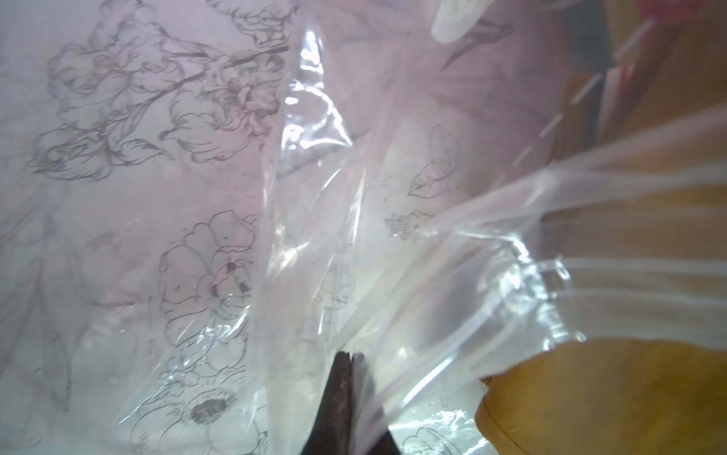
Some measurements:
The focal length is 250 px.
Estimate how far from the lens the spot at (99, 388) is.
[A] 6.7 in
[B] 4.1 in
A
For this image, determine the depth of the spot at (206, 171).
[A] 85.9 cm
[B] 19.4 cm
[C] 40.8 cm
B
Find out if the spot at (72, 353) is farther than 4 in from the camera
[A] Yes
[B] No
A
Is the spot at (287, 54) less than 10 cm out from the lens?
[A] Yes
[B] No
B
